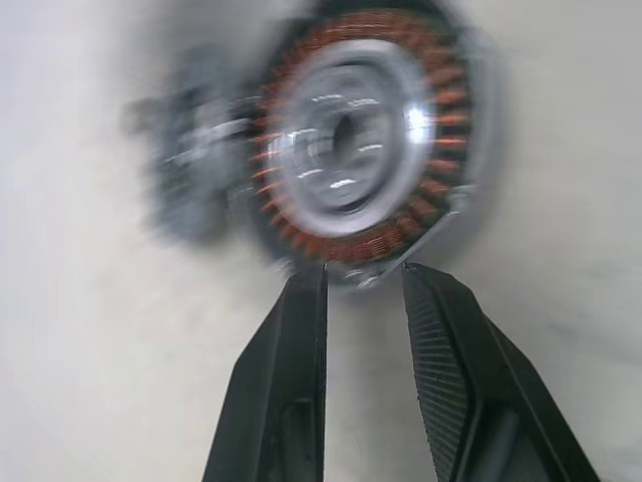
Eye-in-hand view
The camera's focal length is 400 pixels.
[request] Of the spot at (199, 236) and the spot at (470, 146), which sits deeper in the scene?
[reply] the spot at (199, 236)
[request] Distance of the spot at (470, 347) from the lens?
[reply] 65 millimetres
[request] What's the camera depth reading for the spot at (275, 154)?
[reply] 127 millimetres
